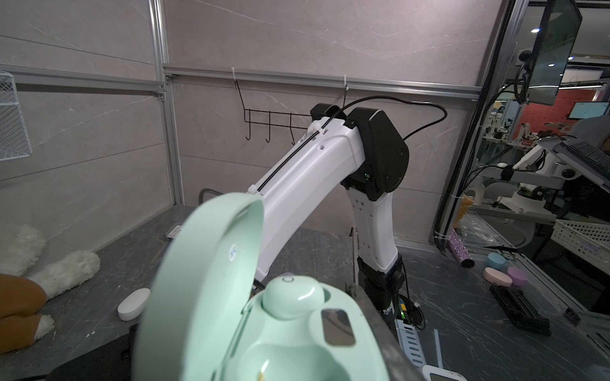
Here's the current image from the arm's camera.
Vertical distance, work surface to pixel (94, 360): 0.234m.
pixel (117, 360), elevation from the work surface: 0.233m.
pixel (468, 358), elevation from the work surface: 0.000m.
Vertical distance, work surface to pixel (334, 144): 0.382m.
